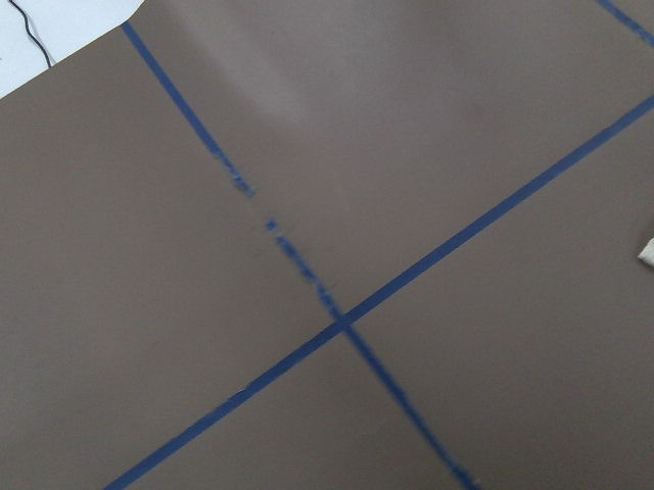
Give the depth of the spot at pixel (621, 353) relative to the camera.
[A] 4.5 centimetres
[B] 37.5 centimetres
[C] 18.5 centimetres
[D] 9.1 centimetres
[B] 37.5 centimetres
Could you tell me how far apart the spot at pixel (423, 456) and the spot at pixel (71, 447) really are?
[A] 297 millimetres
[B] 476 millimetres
[A] 297 millimetres
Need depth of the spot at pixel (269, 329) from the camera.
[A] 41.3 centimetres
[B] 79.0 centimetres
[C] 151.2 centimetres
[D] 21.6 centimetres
[A] 41.3 centimetres
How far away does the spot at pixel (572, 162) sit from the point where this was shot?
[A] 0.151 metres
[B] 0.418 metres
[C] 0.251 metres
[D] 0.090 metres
[B] 0.418 metres
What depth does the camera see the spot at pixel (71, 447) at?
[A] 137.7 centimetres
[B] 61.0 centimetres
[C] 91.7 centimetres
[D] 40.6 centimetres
[D] 40.6 centimetres
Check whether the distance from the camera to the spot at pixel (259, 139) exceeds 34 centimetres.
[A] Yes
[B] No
[A] Yes
